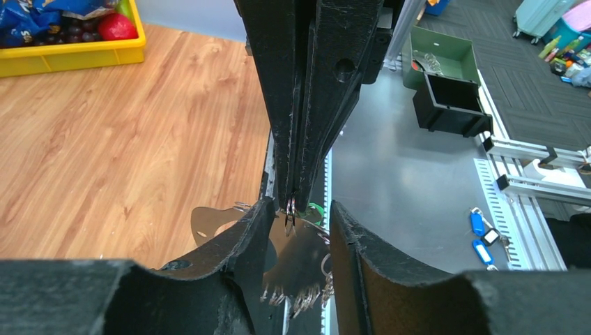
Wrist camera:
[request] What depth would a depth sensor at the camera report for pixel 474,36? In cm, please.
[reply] Seen from the camera, pixel 474,36 lies at a depth of 281.0 centimeters.
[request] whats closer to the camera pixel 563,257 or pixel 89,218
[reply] Between pixel 563,257 and pixel 89,218, the one that comes first in depth is pixel 89,218.
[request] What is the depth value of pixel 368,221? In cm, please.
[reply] Along the camera's viewing axis, pixel 368,221 is 54.6 centimeters out.
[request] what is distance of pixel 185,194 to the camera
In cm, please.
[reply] Pixel 185,194 lies at roughly 51.3 centimeters from the camera.
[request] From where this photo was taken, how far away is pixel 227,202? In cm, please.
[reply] Looking through the camera, pixel 227,202 is about 52.0 centimeters away.
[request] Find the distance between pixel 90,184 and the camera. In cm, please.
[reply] Along the camera's viewing axis, pixel 90,184 is 49.1 centimeters out.
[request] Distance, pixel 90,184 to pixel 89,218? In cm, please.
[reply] Pixel 90,184 and pixel 89,218 are 6.1 centimeters apart.
